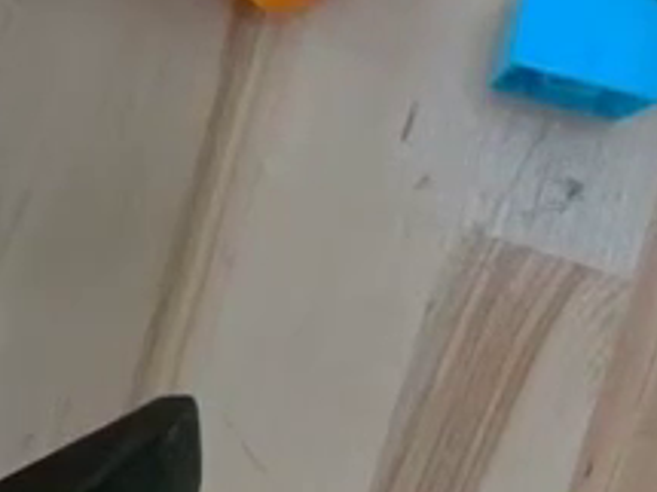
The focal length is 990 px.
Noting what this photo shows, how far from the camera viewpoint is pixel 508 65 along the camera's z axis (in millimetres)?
193

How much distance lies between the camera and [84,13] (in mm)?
221

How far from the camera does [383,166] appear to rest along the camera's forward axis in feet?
0.723

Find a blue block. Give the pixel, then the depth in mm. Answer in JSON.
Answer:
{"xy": [588, 38], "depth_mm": 188}

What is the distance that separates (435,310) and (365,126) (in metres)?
0.044

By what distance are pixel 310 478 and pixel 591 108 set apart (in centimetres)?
10.3

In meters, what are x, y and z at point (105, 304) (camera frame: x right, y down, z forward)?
(-0.048, 0.013, 0.222)

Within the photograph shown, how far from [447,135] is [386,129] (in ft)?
0.045

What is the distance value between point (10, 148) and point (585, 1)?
0.125 m

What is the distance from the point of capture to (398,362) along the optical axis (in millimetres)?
221

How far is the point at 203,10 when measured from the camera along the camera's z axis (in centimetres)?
22.0

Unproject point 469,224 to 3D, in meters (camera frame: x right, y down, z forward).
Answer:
(0.032, -0.005, 0.220)

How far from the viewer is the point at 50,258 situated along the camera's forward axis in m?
0.222

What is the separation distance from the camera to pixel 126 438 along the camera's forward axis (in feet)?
0.312

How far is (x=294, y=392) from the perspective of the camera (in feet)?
0.726
